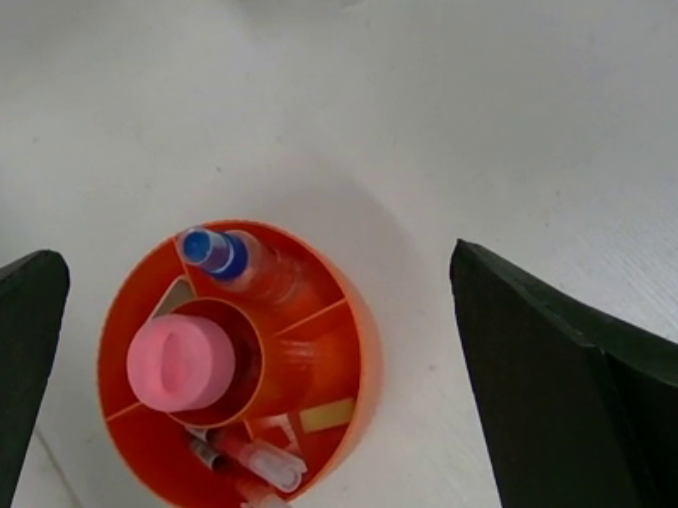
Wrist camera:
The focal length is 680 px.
Confirm or deny: the blue cap is wider than 3cm. Return JSON. -> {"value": false}
